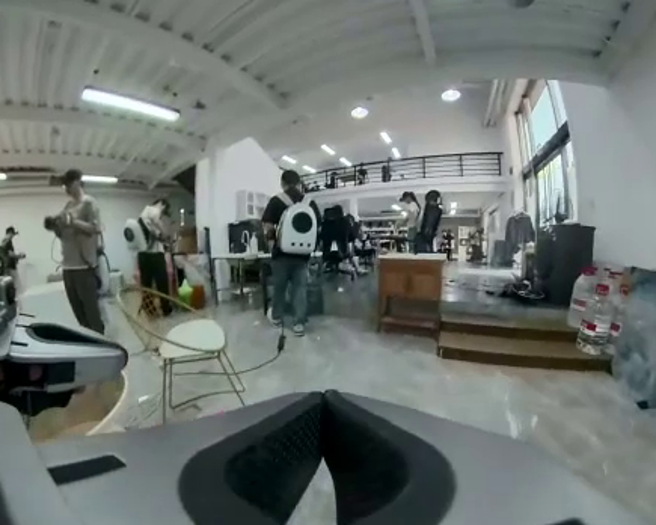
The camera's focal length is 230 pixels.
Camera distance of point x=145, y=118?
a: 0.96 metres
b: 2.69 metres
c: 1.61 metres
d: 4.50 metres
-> b
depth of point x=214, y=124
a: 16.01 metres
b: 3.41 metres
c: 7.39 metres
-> b
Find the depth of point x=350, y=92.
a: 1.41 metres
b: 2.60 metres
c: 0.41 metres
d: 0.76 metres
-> b
